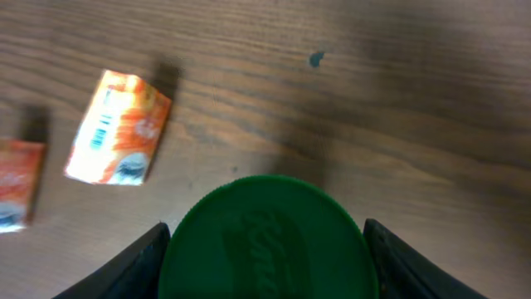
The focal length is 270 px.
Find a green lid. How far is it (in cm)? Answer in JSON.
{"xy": [268, 242], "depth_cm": 7.9}
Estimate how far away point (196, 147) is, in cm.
22.0
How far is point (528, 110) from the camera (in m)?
0.199
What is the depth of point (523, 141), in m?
0.196
